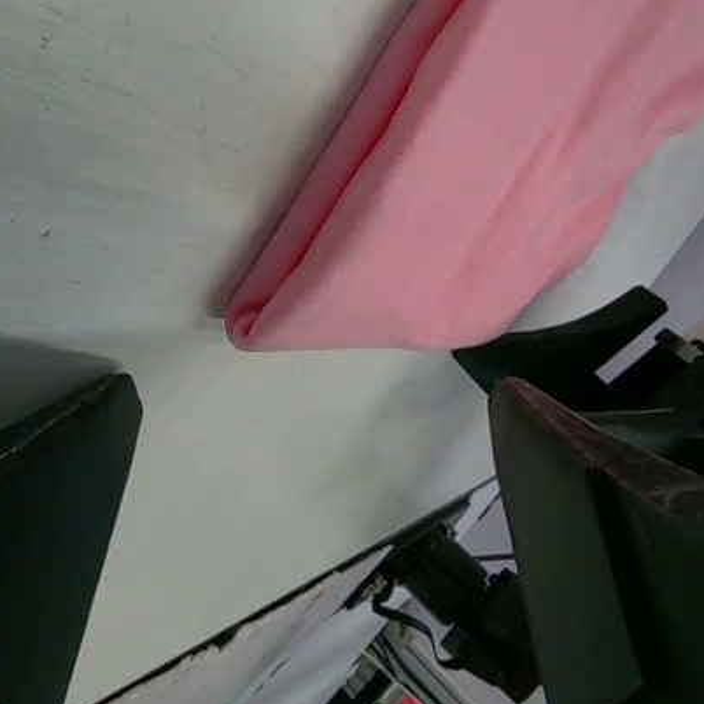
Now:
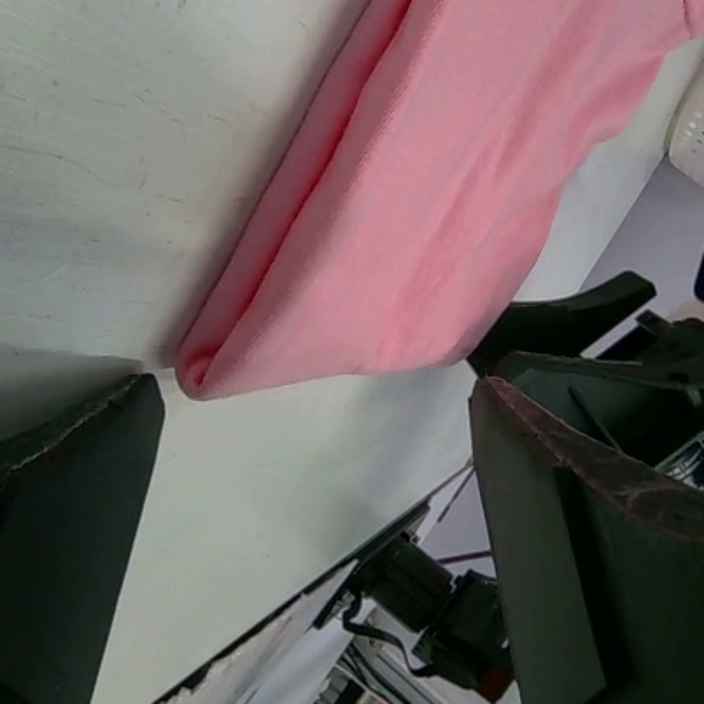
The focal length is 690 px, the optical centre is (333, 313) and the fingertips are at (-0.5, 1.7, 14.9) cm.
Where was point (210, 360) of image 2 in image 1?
[258, 314]
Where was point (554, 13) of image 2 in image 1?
out of view
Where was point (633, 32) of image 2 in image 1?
out of view
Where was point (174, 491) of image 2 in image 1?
[214, 443]
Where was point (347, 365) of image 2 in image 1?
[394, 337]
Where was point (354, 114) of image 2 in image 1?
[414, 81]
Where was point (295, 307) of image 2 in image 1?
[344, 270]
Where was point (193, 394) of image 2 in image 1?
[240, 344]
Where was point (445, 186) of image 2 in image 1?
[504, 165]
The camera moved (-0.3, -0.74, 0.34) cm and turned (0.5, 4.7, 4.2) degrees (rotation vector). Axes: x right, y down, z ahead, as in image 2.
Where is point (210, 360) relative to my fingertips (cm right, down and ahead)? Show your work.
Match in image 1: (258, 314)
Lens distortion: small
With the camera's turn undone = (258, 314) rotated by (-0.5, -4.7, -4.2) degrees = (201, 328)
Disparity in y = 328 − 360 = -32 px
Pixels from centre = 328 − 313 = 15 px
Depth = (focal length × move down − pixels from centre × move ahead) / disparity = (690 × (-0.74) − 15 × 0.34) / (-32) = (-510.6 − 5.1) / (-32) = -515.7 / (-32) = 16.1 cm
Right of the camera = (x − centre x) × depth / focal length = (210 − 333) × 16.1 / 690 = -2.9 cm
Down from the camera = (y − centre y) × depth / focal length = (360 − 313) × 16.1 / 690 = 1.1 cm
Offset = (right, down, depth) − fingertips = (-2.9, 1.1, 16.1) − (-0.5, 1.7, 14.9) = (-2.4, -0.6, 1.2) cm
Between the fingers? maybe
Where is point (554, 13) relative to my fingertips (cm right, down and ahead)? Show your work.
Match in image 1: out of view, so can't triangulate
Estimated depth ≈ 19.3 cm
Right of the camera = (x − centre x) × depth / focal length = (554 − 333) × 19.3 / 690 = 6.2 cm
Down from the camera = (y − centre y) × depth / focal length = (13 − 313) × 19.3 / 690 = -8.4 cm
Offset = (right, down, depth) − fingertips = (6.2, -8.4, 19.3) − (-0.5, 1.7, 14.9) = (6.7, -10.1, 4.4) cm
Between the fingers? no
